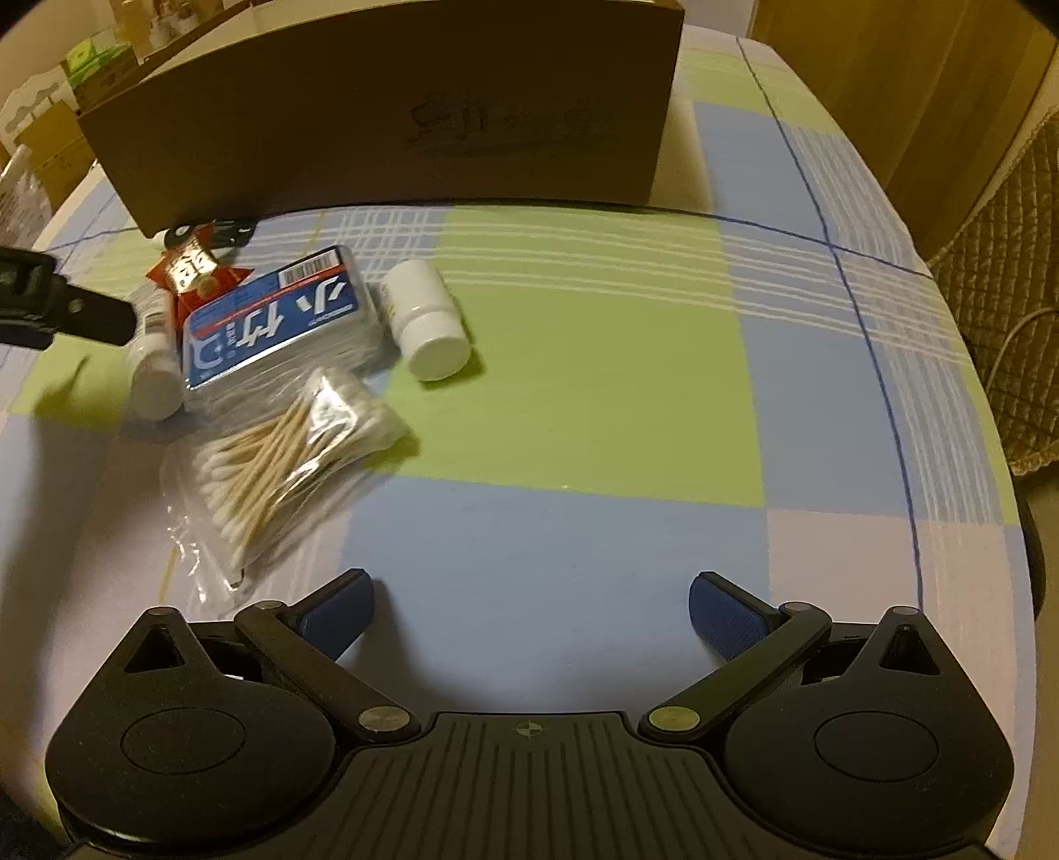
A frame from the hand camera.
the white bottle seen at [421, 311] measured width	2.6 cm
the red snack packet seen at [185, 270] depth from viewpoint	19.7 cm
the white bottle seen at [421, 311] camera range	17.6 cm
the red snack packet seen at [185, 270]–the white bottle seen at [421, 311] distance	14.6 cm
